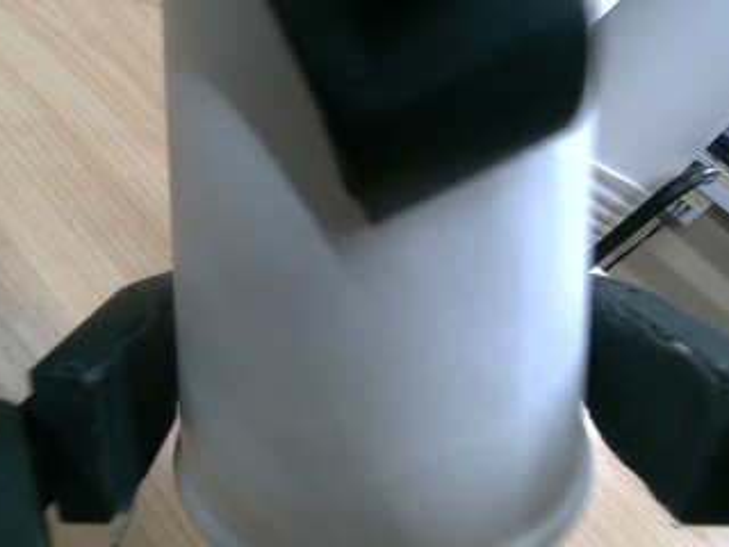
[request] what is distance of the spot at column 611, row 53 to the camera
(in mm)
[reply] 185 millimetres
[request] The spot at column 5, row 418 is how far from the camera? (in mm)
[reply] 58 millimetres
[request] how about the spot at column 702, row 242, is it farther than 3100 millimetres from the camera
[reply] Nope
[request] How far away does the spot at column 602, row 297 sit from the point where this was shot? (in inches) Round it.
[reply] 3 inches
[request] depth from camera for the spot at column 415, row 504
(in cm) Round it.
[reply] 6 centimetres
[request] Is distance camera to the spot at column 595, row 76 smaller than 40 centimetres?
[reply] Yep
